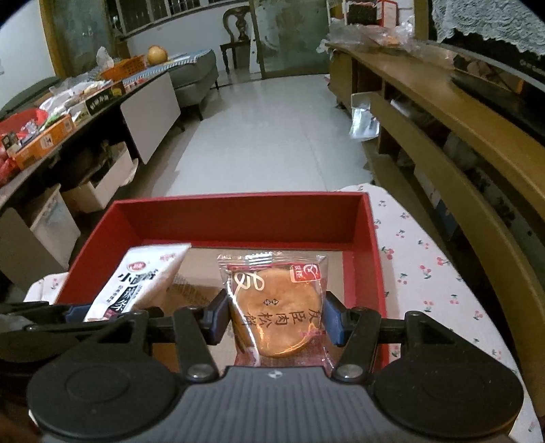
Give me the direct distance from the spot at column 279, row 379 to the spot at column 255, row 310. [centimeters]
7.4cm.

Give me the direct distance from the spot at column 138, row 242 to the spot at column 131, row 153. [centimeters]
73.2cm.

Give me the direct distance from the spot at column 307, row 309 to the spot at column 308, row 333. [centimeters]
1.3cm.

